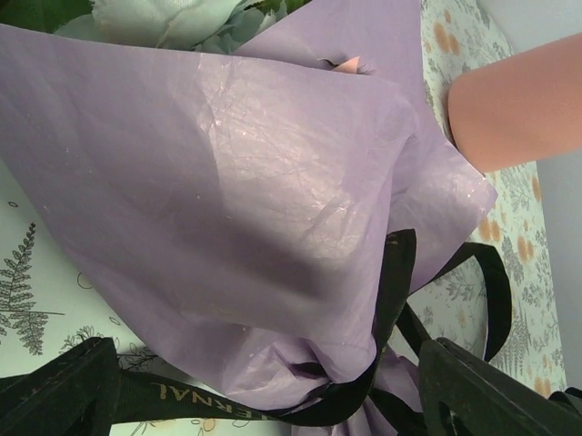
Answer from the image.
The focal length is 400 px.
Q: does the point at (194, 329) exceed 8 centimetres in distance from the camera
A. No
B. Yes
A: B.
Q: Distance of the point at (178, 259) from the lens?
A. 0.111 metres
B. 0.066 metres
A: A.
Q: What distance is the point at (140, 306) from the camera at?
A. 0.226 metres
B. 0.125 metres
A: B.
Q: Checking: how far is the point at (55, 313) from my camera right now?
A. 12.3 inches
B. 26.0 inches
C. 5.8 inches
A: C.
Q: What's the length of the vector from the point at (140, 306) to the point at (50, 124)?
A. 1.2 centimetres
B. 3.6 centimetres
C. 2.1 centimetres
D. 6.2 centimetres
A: D.
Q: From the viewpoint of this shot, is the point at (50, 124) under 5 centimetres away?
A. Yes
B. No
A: B.
